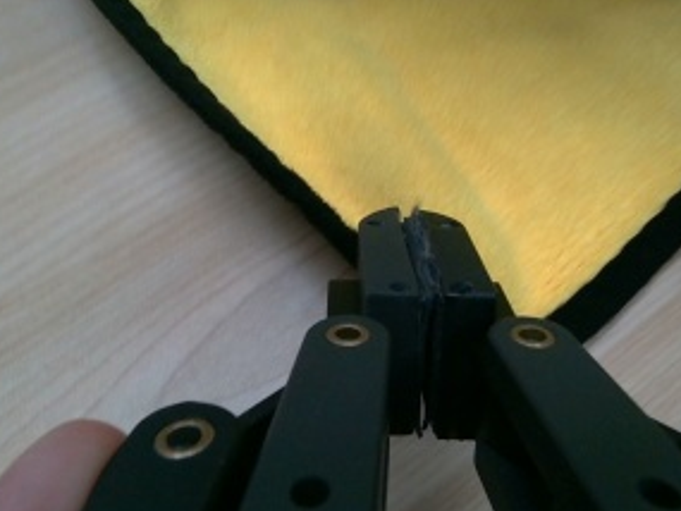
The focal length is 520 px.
When you look at this picture and think about how far things are from the camera, which would you say is nearer, point (589, 39) or point (20, 345)?

point (20, 345)

Report the depth value at point (314, 196). Answer in m. Leave out the unit.

0.137

Which is nearest the camera out of point (579, 228) and point (469, 352)?

point (469, 352)

please estimate depth for point (87, 108)
Answer in m. Leave out the unit.

0.158

Find the distance between point (22, 39) and the camera. Answer in m. Leave out the unit.

0.173

